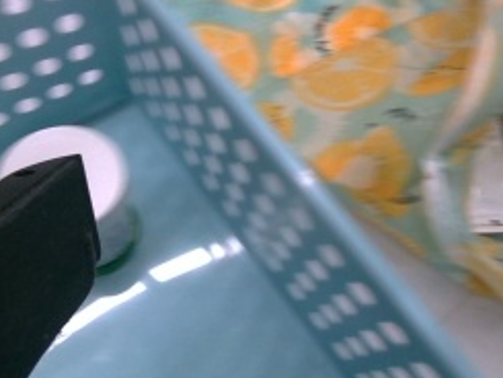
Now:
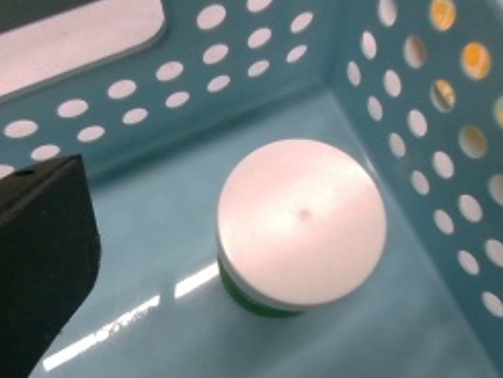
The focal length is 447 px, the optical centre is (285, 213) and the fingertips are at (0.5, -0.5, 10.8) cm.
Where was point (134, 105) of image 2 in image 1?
out of view
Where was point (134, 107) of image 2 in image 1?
out of view
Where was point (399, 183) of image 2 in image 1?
[192, 165]
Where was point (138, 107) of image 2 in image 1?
out of view
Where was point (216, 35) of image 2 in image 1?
[4, 67]
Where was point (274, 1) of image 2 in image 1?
[44, 38]
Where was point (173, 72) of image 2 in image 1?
out of view
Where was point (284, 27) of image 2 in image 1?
[65, 57]
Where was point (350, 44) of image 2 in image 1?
[125, 64]
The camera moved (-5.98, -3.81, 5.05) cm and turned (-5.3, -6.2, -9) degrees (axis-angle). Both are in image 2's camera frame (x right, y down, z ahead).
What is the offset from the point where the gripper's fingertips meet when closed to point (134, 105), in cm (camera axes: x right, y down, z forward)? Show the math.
In image 1: out of view, so can't triangulate
Depth by eye ≈ 13.9 cm
Right of the camera = (x − centre x) × depth / focal length = (134 − 285) × 13.9 / 447 = -4.7 cm
Down from the camera = (y − centre y) × depth / focal length = (105 − 213) × 13.9 / 447 = -3.4 cm
From the fingertips = (right, down, depth) − fingertips = (-4.7, -3.4, 13.9) − (0.5, -0.5, 10.8) = (-5.2, -2.9, 3.1) cm
Is that point where the fingertips would close? no
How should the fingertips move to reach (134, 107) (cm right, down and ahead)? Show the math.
In image 1: out of view, so can't triangulate
Depth by eye ≈ 14.0 cm
Right of the camera = (x − centre x) × depth / focal length = (134 − 285) × 14.0 / 447 = -4.7 cm
Down from the camera = (y − centre y) × depth / focal length = (107 − 213) × 14.0 / 447 = -3.3 cm
From the fingertips = (right, down, depth) − fingertips = (-4.7, -3.3, 14.0) − (0.5, -0.5, 10.8) = (-5.2, -2.8, 3.2) cm
Is that point where the fingertips would close? no
